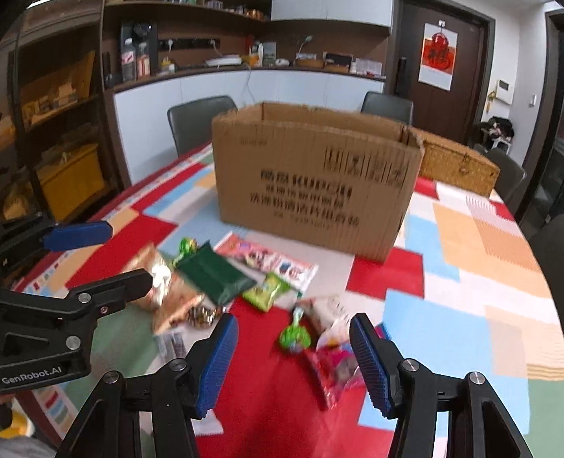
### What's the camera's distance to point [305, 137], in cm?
Approximately 22.5 cm.

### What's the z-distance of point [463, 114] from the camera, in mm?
Approximately 1707 mm.

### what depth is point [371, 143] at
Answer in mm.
Approximately 203 mm.

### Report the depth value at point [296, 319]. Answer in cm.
Approximately 21.2 cm.

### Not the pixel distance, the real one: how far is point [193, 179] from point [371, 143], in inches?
Approximately 14.6 in.

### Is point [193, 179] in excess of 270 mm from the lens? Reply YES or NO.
YES.

